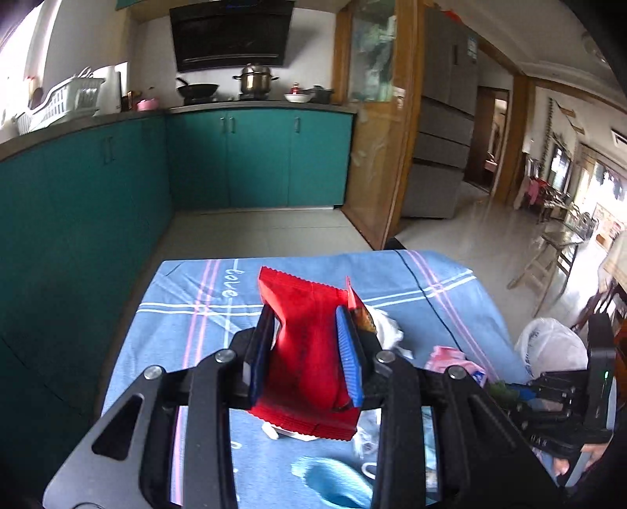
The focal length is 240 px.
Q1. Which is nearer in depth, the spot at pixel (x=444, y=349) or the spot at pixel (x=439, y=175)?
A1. The spot at pixel (x=444, y=349)

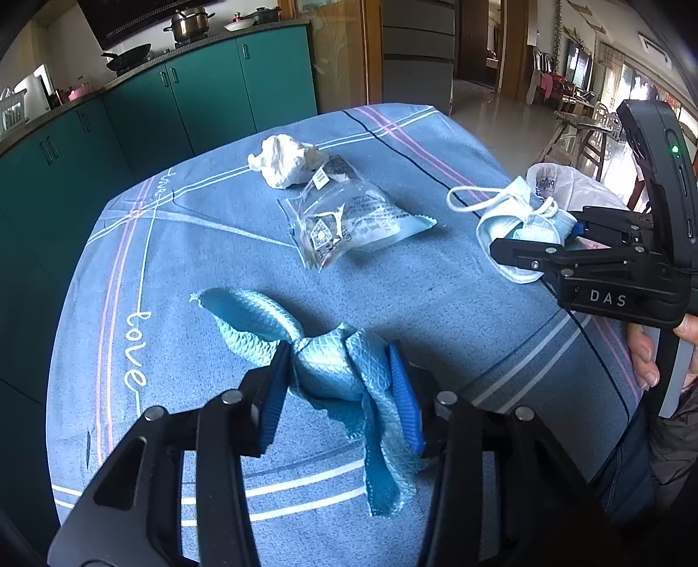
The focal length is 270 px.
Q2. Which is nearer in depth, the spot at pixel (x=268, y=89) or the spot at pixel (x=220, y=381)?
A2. The spot at pixel (x=220, y=381)

